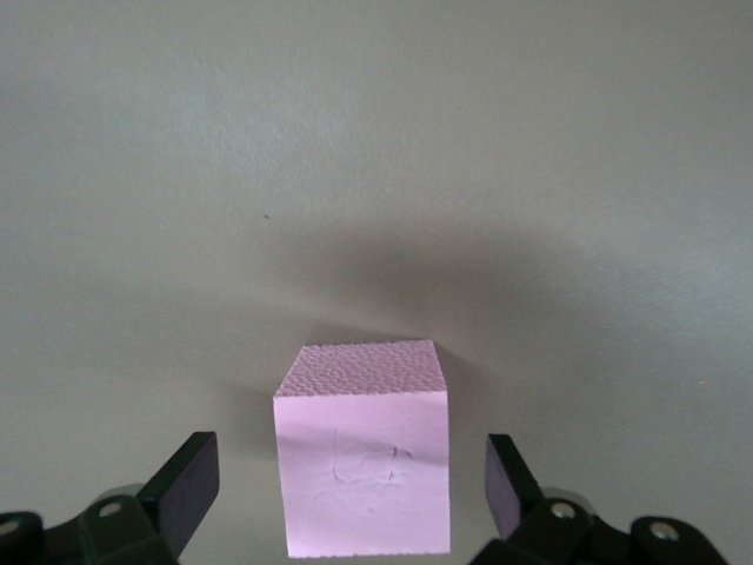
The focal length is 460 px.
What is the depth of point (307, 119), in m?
0.20
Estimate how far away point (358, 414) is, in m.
0.16
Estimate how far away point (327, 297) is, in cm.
21.0
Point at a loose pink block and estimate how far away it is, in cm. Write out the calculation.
Position in the image: (361, 453)
Edges: (278, 452), (449, 446)
Size in the image = √((449 − 278)² + (452 − 446)²) = 171 px
Real size ≈ 6.0 cm
Distance from the camera = focal length × real size ÷ size in the image = 460 × 6.0 ÷ 171 = 16.1 cm
